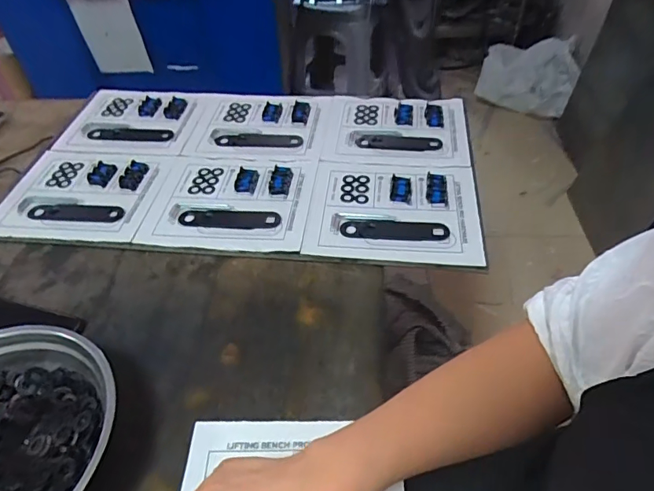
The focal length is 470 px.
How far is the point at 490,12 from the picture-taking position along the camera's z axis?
245.3 cm

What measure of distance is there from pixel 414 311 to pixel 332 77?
1442 millimetres

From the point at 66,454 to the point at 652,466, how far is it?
1.413ft

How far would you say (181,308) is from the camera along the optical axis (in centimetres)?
55.1

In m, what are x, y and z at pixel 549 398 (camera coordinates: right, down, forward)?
(0.167, 0.115, 0.350)

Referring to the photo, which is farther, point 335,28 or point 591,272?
point 335,28

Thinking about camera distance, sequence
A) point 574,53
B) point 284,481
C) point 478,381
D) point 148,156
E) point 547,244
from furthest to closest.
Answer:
point 574,53, point 547,244, point 148,156, point 478,381, point 284,481

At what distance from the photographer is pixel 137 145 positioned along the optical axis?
76.7cm

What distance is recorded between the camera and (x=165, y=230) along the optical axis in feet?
2.058

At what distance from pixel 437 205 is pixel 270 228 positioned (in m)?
0.230

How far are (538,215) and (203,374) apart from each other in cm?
153.3

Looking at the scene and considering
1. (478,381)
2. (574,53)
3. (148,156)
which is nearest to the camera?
(478,381)

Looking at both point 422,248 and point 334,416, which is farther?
point 422,248

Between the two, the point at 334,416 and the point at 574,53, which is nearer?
the point at 334,416

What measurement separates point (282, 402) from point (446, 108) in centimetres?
56.9

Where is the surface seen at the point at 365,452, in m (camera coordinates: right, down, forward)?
(0.026, 0.139, 0.312)

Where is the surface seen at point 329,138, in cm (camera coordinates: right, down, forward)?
(0.4, -17.3, 75.8)

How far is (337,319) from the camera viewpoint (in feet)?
1.702

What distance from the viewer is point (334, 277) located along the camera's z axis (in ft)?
1.859

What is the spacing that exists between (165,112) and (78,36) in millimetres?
1096

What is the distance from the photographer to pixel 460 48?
2.491 metres

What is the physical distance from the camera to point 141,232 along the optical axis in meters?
0.624

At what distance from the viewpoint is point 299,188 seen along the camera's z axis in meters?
0.673
